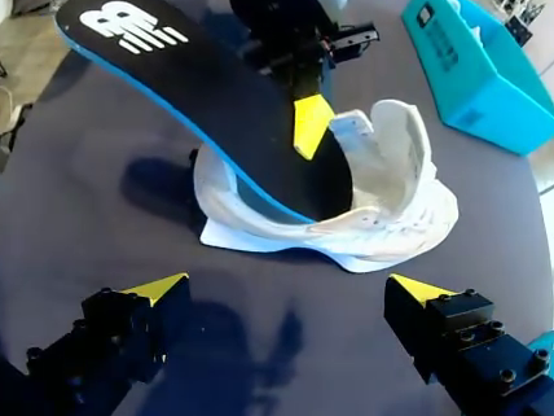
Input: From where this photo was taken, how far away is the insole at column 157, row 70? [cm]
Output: 10.4 cm or so.
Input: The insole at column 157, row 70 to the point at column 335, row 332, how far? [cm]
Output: It comes to 26.6 cm.
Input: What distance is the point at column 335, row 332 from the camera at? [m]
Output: Roughly 0.253 m from the viewpoint.
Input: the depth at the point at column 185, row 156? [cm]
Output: I'd say 28.1 cm.
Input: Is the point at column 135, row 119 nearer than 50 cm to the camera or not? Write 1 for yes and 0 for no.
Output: 1
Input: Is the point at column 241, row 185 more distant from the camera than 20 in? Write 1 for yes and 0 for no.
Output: 0
